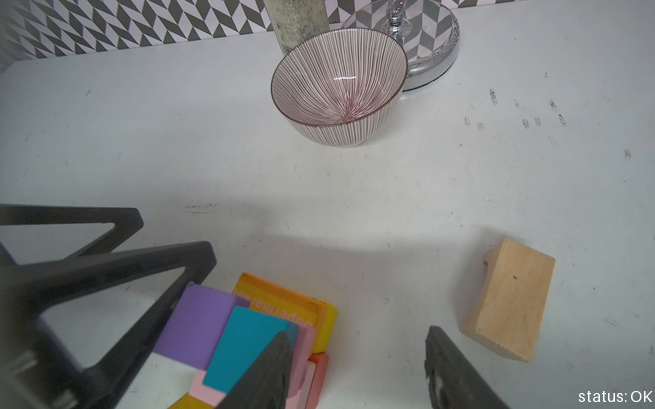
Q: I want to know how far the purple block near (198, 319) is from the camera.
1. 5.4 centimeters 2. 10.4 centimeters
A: 2.
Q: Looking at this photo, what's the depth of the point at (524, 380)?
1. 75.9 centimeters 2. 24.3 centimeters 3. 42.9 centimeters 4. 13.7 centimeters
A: 4.
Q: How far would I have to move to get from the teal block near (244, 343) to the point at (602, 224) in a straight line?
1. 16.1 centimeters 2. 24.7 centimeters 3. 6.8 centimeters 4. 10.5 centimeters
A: 2.
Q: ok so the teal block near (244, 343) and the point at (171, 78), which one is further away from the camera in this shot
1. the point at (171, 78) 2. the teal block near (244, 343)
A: 1.
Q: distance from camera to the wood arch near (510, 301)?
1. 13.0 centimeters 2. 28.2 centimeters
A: 1.
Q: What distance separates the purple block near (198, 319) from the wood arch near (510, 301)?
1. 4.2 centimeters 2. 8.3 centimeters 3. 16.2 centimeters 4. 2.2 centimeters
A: 3.
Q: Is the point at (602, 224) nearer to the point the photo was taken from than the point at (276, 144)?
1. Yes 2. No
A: 1.
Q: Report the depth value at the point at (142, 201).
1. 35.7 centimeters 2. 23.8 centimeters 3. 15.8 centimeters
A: 2.
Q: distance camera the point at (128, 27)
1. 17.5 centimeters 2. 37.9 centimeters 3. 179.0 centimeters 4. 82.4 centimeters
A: 2.
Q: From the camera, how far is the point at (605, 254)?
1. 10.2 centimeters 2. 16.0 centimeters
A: 2.
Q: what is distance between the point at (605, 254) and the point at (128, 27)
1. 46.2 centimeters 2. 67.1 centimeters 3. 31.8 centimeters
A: 2.
